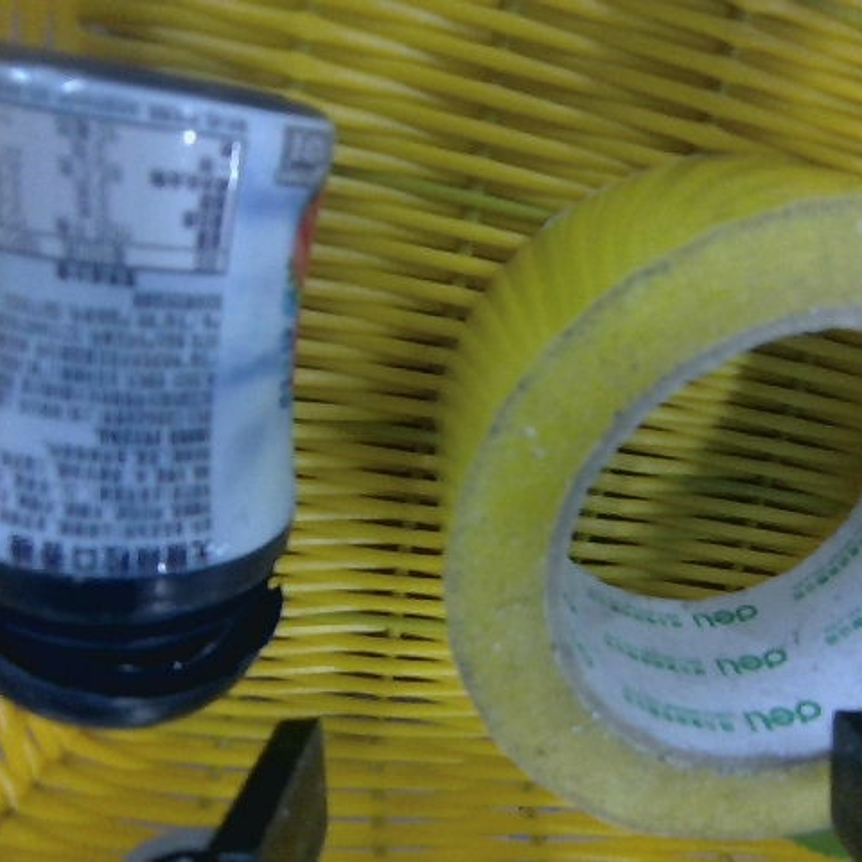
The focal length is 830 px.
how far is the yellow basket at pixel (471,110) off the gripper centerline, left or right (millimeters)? About 18 millimeters left, I think.
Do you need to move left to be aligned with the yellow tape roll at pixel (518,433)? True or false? True.
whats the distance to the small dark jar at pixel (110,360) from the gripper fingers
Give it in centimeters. Roughly 10.8 centimeters.
